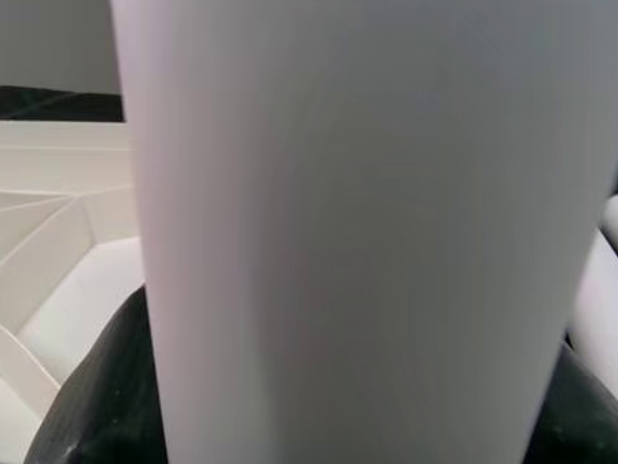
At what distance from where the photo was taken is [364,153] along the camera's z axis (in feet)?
0.153

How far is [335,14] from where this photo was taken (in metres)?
0.043

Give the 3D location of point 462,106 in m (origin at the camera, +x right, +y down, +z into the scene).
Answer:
(0.012, -0.010, 0.046)

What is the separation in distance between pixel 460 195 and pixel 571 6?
0.016 meters

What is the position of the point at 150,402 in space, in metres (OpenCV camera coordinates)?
(-0.017, 0.019, 0.059)

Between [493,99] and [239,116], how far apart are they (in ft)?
0.068

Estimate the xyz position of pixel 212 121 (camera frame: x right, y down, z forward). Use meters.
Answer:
(-0.009, -0.010, 0.048)

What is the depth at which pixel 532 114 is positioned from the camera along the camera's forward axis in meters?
0.047

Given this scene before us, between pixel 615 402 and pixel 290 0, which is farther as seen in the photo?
pixel 615 402

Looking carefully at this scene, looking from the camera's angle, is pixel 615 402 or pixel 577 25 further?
pixel 615 402

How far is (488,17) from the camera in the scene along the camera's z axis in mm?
44

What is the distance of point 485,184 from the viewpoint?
0.049 metres

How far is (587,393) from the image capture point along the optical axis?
0.211ft

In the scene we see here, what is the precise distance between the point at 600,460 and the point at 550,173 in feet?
0.103

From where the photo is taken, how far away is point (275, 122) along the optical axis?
47 millimetres

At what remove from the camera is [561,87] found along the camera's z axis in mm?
47

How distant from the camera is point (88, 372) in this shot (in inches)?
2.48
